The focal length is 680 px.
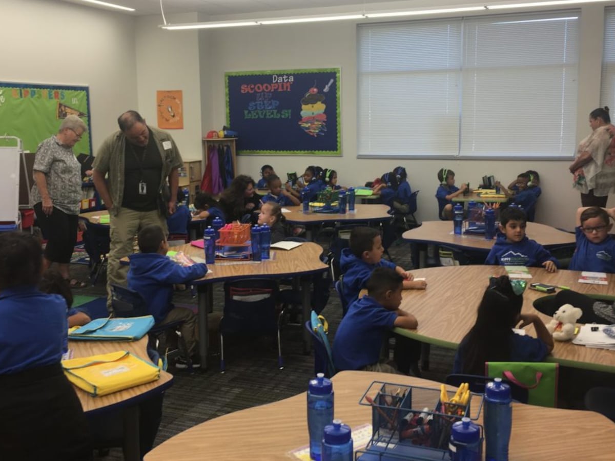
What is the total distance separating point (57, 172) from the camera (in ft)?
21.3

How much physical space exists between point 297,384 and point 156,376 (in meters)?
1.95

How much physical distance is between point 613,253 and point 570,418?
97.6 inches

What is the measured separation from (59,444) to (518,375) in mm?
1568

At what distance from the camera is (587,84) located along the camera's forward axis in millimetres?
9360

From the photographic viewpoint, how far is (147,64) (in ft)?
36.7

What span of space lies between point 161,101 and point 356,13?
14.9 ft

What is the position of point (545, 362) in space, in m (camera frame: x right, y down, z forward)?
(0.92, 0.51, 2.61)

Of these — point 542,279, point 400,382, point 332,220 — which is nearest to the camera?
point 400,382

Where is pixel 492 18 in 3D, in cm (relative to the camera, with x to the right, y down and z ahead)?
(266, -305, 973)

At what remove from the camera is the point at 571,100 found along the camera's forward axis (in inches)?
375

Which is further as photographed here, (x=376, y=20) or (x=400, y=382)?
(x=376, y=20)

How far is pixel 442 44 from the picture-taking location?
1010cm

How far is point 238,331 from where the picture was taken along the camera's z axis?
15.5 feet

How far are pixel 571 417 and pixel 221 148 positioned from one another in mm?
9531

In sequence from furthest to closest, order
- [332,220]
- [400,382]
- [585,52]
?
[585,52]
[332,220]
[400,382]

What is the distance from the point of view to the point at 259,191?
9.79 m

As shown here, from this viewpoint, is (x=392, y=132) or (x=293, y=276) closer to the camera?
(x=293, y=276)

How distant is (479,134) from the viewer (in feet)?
33.2

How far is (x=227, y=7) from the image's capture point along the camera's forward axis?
34.4ft

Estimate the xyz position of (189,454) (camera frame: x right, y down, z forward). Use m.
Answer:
(-0.34, 0.64, 1.93)

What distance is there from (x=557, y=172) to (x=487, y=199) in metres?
1.43

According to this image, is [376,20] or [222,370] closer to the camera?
[222,370]
